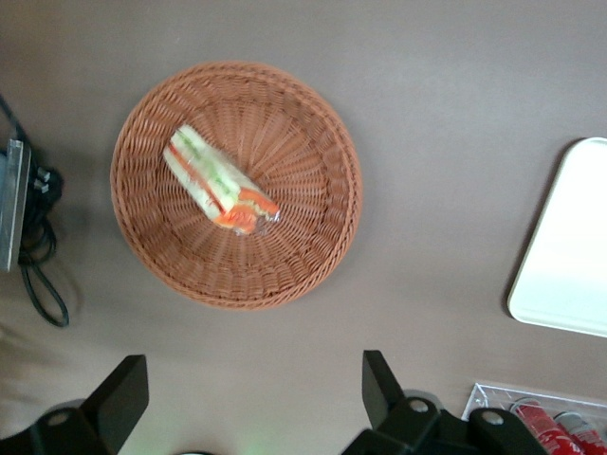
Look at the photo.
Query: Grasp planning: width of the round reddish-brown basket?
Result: 0.294 m
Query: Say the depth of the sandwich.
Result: 0.376 m
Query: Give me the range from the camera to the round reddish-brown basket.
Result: 0.478 m
